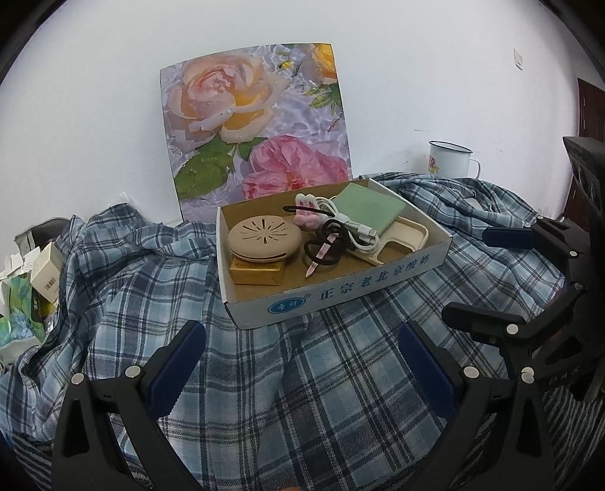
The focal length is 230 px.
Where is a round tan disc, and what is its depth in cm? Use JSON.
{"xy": [267, 237], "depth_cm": 24.2}
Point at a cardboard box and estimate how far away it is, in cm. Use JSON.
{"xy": [250, 306], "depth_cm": 17.4}
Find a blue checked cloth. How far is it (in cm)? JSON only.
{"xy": [314, 401], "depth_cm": 14.0}
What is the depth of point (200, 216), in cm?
34.8
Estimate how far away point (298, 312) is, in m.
0.196
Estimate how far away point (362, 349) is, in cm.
17.2
